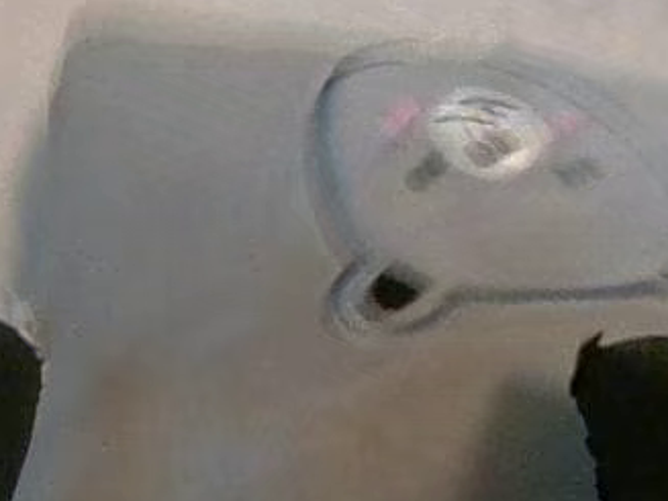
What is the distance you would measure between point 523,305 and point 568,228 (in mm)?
32

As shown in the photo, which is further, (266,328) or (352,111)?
(352,111)

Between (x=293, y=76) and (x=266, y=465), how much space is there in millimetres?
83

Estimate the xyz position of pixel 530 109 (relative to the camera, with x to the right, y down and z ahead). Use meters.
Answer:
(0.036, -0.026, 0.158)

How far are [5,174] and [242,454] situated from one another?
16.2cm

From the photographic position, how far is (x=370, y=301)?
0.111 meters

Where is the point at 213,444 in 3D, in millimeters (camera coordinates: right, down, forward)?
(-15, 24, 100)

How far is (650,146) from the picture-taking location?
0.536 ft

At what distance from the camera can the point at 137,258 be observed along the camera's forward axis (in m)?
0.120

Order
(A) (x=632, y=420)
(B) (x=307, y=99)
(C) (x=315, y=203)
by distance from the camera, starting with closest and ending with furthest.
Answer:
(A) (x=632, y=420) < (C) (x=315, y=203) < (B) (x=307, y=99)

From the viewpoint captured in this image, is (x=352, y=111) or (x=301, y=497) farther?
(x=352, y=111)

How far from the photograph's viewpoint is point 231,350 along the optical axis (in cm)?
10.9

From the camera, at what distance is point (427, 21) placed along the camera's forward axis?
375 millimetres

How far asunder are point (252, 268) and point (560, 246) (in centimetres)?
4.3

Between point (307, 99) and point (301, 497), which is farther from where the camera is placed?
point (307, 99)

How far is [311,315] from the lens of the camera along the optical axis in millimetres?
113

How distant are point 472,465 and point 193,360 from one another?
0.039 metres

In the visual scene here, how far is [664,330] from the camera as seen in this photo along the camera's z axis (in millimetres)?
102

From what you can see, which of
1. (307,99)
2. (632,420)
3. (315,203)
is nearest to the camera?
(632,420)

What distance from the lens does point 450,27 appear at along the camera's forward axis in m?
0.381

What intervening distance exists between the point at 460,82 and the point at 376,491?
0.083m

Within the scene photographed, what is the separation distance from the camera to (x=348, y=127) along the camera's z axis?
15.3cm

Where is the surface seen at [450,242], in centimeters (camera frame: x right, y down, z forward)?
(1.6, -0.1, 11.7)
